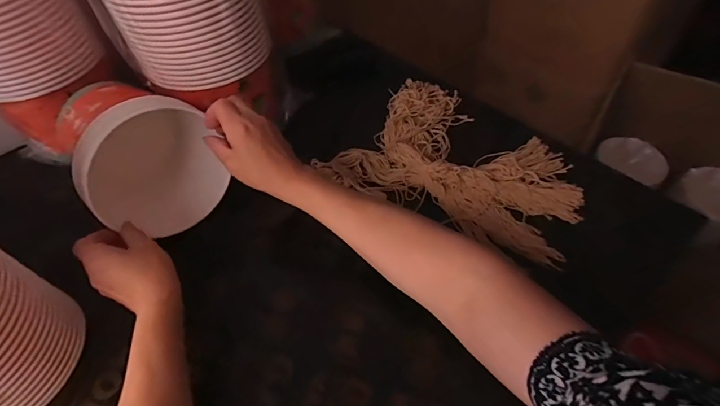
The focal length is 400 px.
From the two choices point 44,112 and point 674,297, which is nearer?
point 44,112

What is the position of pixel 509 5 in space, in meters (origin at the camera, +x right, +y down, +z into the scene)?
(0.431, -0.571, 1.153)

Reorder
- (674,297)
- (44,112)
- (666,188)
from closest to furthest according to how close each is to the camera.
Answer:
1. (44,112)
2. (674,297)
3. (666,188)

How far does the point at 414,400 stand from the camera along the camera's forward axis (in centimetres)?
39.0

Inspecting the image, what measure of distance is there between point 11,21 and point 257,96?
0.272 metres

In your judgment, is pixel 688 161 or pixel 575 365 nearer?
pixel 575 365

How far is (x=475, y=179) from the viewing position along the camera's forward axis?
0.515 metres

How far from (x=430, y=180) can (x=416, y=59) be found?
105.2 centimetres

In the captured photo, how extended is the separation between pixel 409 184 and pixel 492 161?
0.399 feet

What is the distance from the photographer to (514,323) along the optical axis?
310mm

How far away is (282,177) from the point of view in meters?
0.432

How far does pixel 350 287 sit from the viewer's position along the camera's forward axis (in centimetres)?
46.0

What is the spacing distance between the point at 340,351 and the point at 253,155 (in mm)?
224

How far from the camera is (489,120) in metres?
0.650

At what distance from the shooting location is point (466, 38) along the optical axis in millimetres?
1263

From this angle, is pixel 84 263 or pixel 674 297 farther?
pixel 674 297

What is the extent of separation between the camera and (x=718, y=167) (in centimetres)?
97.6

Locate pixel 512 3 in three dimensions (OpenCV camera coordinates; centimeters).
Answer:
(43.4, -57.2, 114.0)

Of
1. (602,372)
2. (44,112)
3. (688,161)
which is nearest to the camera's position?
(602,372)

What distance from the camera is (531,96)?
1210 mm

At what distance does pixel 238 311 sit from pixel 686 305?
68.6 cm

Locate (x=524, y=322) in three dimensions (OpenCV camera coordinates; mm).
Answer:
(125, 90, 306)

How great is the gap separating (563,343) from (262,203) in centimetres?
39.4
